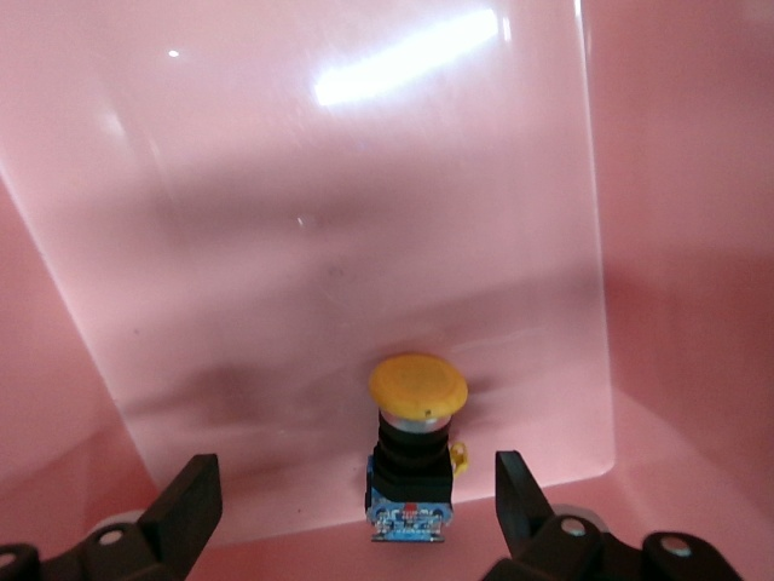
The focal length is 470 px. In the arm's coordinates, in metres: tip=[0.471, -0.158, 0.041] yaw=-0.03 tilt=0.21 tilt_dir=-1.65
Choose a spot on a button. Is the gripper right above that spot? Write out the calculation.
Button: at (414, 454)
Spot straight below the gripper: (365, 388)
Error right in the picture ≈ 0.021 m
Error up in the picture ≈ -0.014 m
Picture right, in the arm's axes = (cos(yaw), sin(yaw)) = (cos(-0.03), sin(-0.03)) = (1.000, -0.030)
Picture up, in the arm's axes = (-sin(yaw), cos(yaw)) = (0.030, 1.000)
Move = error right × picture right + error up × picture up = 0.021 × (1.000, -0.030) + (-0.014) × (0.030, 1.000) = (0.021, -0.015) m
New position = tip + move = (0.471, -0.158) + (0.021, -0.015) = (0.492, -0.173) m
Distance to move = √(0.021² + (-0.015)²) = 0.026 m
Lined up (within 0.02 m)? 0.026 ≥ 0.02, so no
